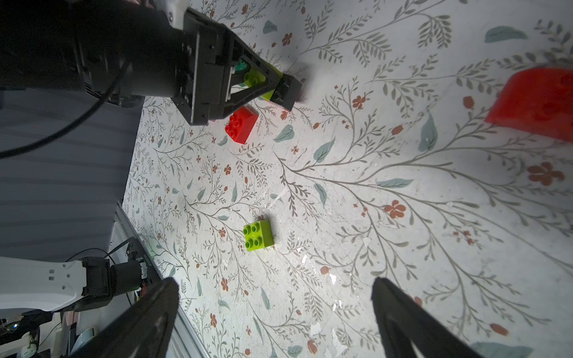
Prompt: Would lining up on the lime green brick at 257,231 mean heading right? (Y/N)
Response: N.

Prompt: Quick check: fingertips to the lime green brick at 257,231, along the approach axis, how far? Tell me briefly.
Response: Approx. 5.4 inches.

